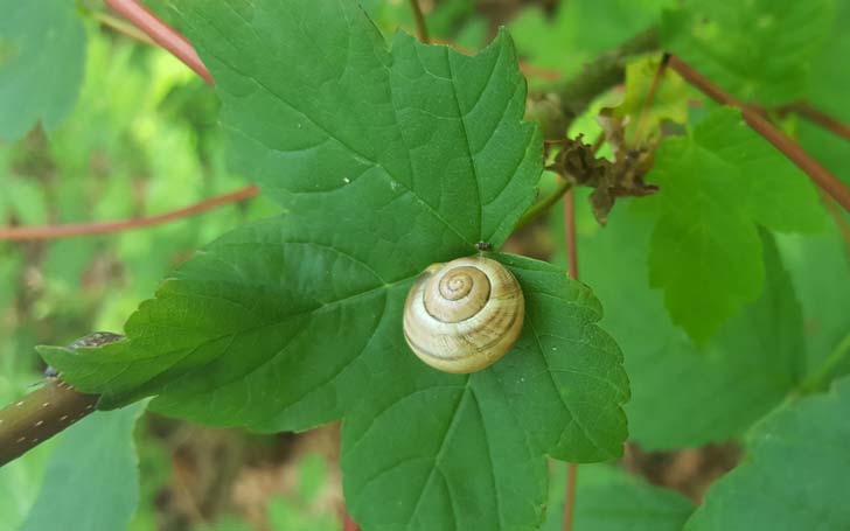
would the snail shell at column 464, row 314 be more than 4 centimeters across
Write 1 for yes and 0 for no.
0

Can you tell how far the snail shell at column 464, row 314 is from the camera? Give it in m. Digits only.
0.183

